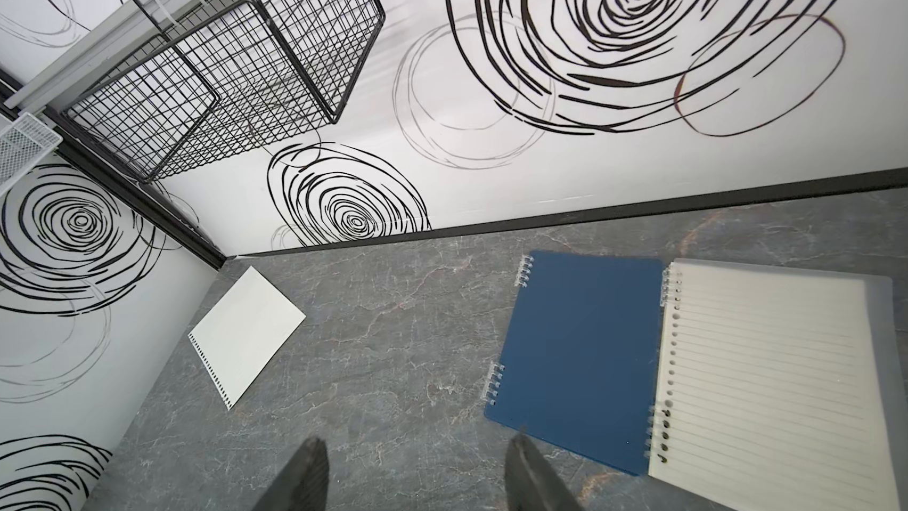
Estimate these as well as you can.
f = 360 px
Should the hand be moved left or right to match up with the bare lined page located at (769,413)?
right
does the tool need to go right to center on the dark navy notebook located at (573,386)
yes
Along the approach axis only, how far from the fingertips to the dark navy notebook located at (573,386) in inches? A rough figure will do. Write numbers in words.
eight inches
